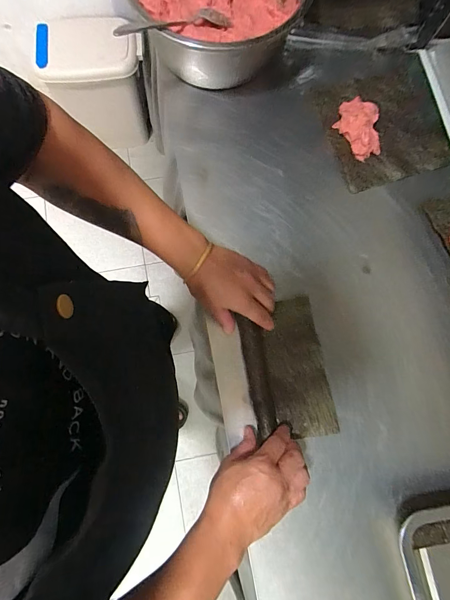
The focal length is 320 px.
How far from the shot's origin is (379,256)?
53.1 centimetres

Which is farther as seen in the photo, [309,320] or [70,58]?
[70,58]

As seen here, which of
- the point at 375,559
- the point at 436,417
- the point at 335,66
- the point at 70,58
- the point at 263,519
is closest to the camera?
the point at 263,519

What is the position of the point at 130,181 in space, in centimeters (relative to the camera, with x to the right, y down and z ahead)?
(-11.1, -13.8, 36.1)

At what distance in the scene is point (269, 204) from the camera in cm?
53.8

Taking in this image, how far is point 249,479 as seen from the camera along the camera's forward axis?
0.374 meters

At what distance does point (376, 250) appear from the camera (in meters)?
0.532

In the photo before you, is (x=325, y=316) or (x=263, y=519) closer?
(x=263, y=519)

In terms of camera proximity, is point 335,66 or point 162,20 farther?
point 335,66

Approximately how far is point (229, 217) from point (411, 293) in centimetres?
31.5

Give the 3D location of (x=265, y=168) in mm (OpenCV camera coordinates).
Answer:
(68, -229, 551)

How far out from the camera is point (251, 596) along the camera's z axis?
2.208 ft

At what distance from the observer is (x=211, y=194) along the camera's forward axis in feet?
1.744

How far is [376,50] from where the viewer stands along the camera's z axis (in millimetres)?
598

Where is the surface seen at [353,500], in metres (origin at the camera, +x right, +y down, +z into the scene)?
(0.176, 0.279, 0.460)

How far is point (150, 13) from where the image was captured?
0.464 metres

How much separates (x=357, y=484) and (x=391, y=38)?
0.743 metres

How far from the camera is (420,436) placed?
485mm

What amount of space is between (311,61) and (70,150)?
0.511 meters

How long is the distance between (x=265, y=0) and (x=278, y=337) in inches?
22.10

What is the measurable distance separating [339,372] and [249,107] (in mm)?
476

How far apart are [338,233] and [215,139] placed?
26.7 cm

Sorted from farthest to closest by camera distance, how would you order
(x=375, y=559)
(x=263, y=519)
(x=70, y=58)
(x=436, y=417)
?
(x=70, y=58) > (x=436, y=417) > (x=375, y=559) > (x=263, y=519)
